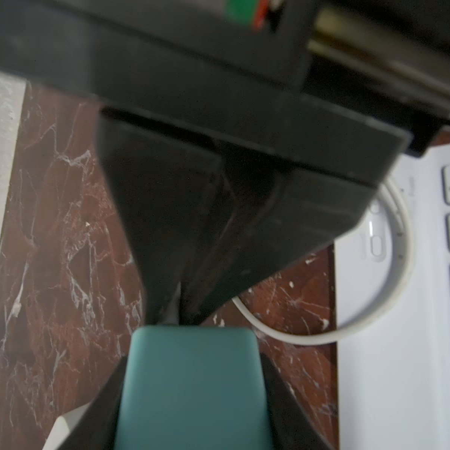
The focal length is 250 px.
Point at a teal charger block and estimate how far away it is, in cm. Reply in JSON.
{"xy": [193, 389], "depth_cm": 6.9}
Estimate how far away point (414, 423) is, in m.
0.09
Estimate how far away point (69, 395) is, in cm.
22.1
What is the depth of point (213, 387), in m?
0.07
